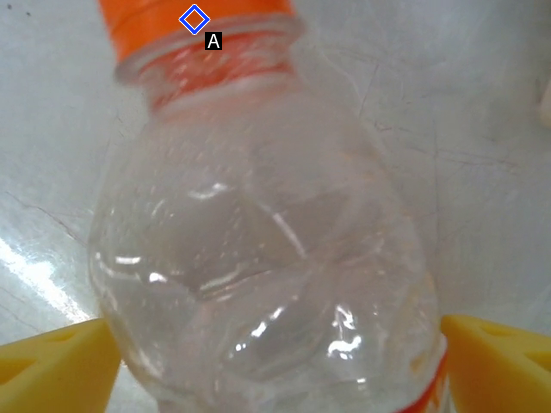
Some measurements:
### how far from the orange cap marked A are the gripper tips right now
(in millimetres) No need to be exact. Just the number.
84

